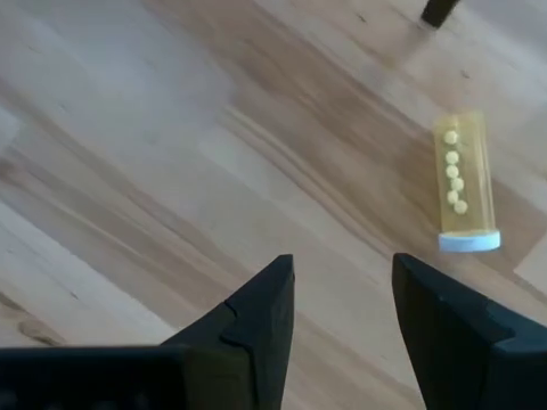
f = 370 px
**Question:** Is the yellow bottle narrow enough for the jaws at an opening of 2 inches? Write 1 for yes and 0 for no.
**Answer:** 1

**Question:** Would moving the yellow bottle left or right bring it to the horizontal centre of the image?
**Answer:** left

